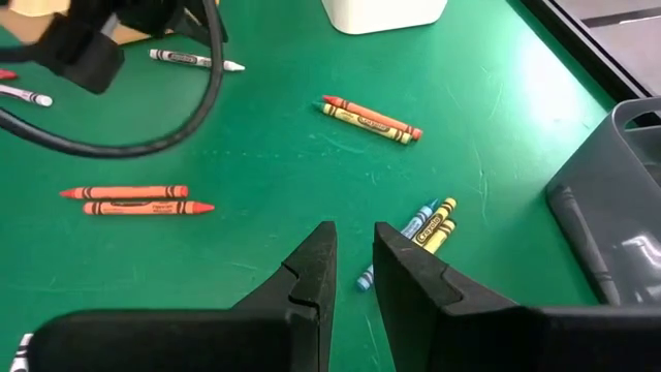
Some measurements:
TCP lateral offset to the yellow crayon at x=439, y=234: right: 68 mm
the grey bin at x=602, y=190 L-R distance from jaws: right: 163 mm
sideways and up-down end effector shift to the yellow-green crayon at x=334, y=112: left: 6 mm, up: 11 mm
